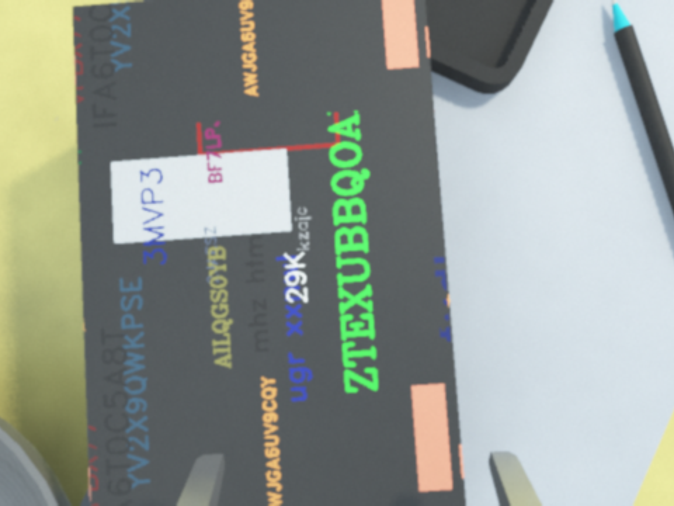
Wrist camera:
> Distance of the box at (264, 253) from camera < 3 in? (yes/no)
no
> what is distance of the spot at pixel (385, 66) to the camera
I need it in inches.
6.1
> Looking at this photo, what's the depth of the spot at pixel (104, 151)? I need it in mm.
158
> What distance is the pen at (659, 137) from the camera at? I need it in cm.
21.5
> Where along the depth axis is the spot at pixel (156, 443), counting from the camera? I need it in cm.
15.1
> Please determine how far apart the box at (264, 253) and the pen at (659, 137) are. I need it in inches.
7.2
